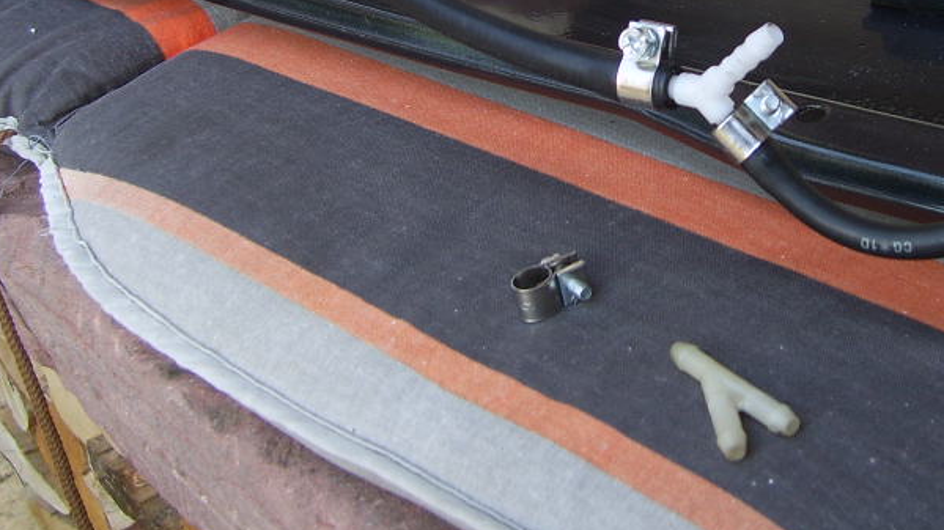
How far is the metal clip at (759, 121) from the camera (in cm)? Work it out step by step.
Edges: (723, 149), (784, 91)
True span ≈ 2.1 cm
Span in the image = √((784 - 723)² + (149 - 91)²) = 84 px
Focal length ≈ 1770 px
Depth = focal length · true span / span in the image = 1770 · 2.1 / 84 = 44.2 cm
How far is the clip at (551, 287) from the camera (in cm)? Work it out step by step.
Edges: (515, 301), (585, 268)
True span ≈ 2.0 cm
Span in the image = √((585 - 515)² + (301 - 268)²) = 77 px
Depth = focal length · true span / span in the image = 1770 · 2.0 / 77 = 46.0 cm
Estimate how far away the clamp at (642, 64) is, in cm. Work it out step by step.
Edges: (651, 20), (643, 106)
True span ≈ 2.2 cm
Span in the image = √((651 - 643)² + (106 - 20)²) = 86 px
Depth = focal length · true span / span in the image = 1770 · 2.2 / 86 = 45.3 cm
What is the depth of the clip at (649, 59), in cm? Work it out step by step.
Edges: (650, 20), (643, 106)
True span ≈ 2.1 cm
Span in the image = √((650 - 643)² + (106 - 20)²) = 86 px
Depth = focal length · true span / span in the image = 1770 · 2.1 / 86 = 43.2 cm
